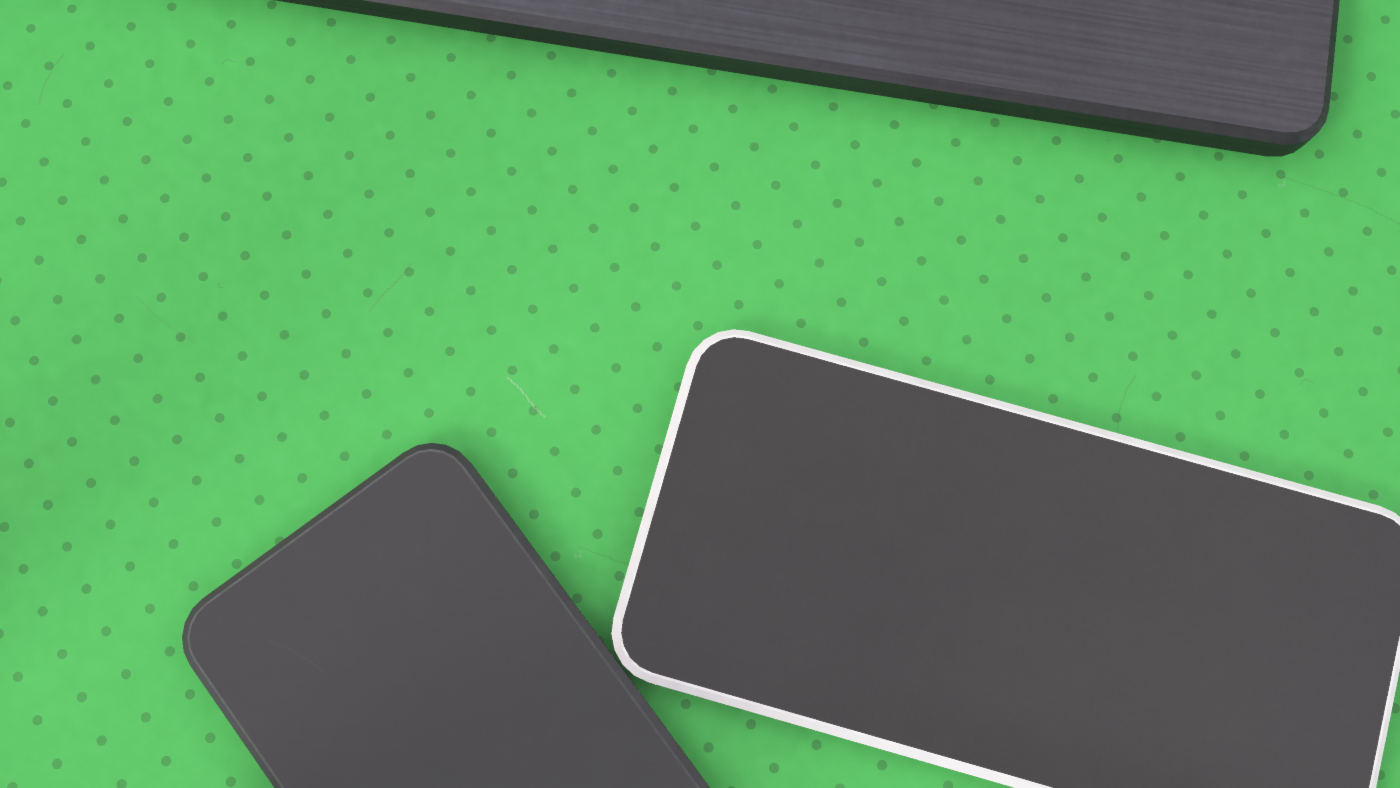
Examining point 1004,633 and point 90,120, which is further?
point 90,120

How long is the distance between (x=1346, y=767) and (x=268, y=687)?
215mm

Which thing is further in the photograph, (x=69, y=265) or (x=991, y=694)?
(x=69, y=265)

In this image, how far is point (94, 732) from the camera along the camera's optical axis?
1.091ft

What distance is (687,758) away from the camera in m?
0.326

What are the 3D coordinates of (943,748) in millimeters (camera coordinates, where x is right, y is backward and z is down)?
(48, -325, 70)

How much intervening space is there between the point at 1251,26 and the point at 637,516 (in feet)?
0.549

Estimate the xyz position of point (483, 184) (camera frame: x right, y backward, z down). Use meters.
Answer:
(-0.047, -0.354, -0.045)

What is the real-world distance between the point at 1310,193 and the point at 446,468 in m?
0.195

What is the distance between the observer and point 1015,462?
335 mm

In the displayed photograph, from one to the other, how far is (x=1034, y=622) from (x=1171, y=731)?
3.4 cm

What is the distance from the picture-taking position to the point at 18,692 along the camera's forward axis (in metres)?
0.334

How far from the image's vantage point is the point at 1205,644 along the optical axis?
1.079 feet

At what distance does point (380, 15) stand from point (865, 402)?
5.34 inches

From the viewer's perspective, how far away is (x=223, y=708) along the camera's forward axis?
12.84 inches

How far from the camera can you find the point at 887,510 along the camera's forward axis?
333mm

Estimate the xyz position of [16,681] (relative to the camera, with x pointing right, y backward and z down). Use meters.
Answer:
(-0.140, -0.334, 0.059)

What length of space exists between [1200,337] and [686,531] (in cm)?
11.8

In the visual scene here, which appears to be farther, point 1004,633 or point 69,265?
point 69,265

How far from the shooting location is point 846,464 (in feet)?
1.100

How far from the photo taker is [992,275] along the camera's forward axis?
1.152 ft
